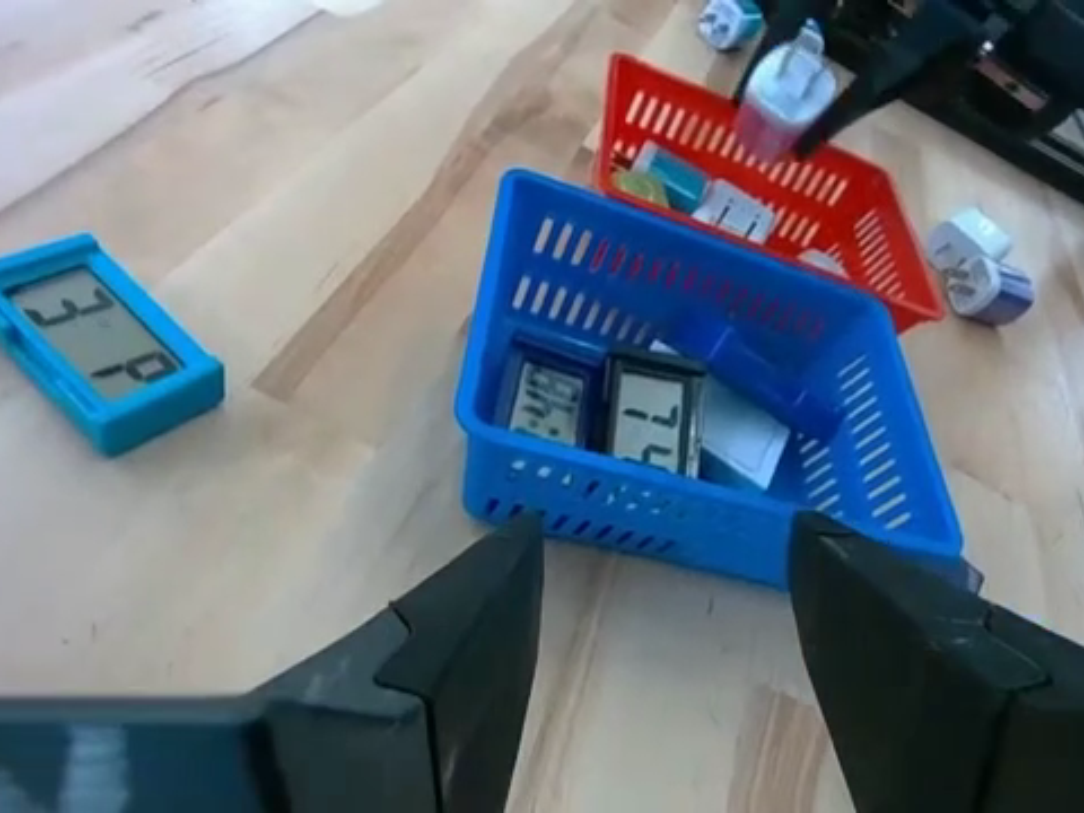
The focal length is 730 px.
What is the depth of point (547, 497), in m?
0.203
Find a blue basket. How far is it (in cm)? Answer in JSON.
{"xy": [595, 269], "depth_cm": 26.9}
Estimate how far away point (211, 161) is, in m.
0.271
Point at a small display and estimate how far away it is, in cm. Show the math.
Position in the image: (89, 326)
Edges: (66, 357), (121, 303)
Apparent size = √((121 − 66)² + (357 − 303)²) = 77 px
Physical size ≈ 2.1 cm
Distance from the camera = focal length × physical size ÷ apparent size = 730 × 2.1 ÷ 77 = 19.9 cm
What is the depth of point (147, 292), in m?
0.227
